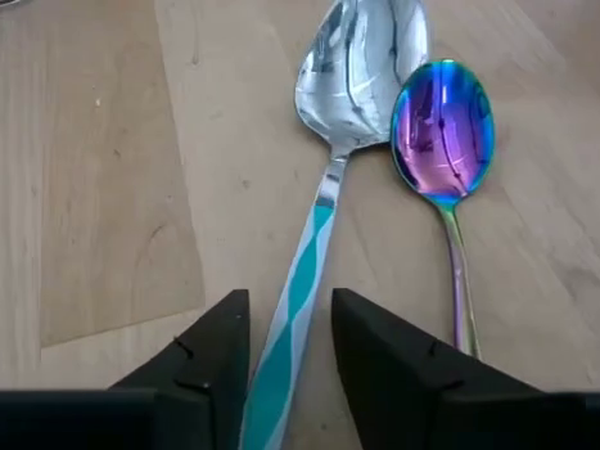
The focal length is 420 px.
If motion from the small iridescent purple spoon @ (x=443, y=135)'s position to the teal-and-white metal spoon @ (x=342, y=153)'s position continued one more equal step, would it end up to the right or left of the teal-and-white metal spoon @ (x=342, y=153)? left
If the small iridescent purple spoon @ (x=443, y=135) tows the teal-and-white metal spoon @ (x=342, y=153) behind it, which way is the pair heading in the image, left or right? right
